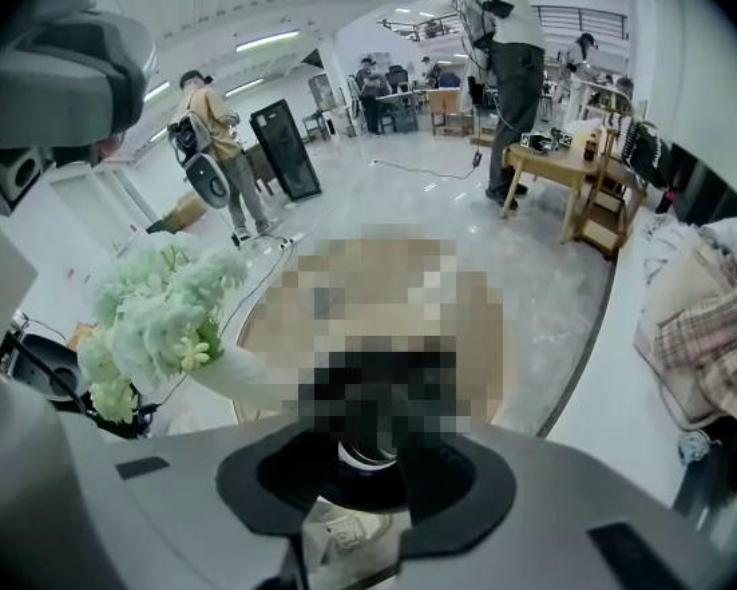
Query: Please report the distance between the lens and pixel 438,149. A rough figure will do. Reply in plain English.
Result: Somewhere near 2.4 m.
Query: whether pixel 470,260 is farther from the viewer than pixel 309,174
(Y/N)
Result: N
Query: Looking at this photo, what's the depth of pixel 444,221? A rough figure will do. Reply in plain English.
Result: Close to 1.3 m.
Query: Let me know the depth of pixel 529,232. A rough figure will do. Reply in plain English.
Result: 1.1 m from the camera.
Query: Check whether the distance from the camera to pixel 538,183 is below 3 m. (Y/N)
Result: Y
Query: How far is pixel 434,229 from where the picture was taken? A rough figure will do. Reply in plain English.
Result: Approximately 1.3 m.
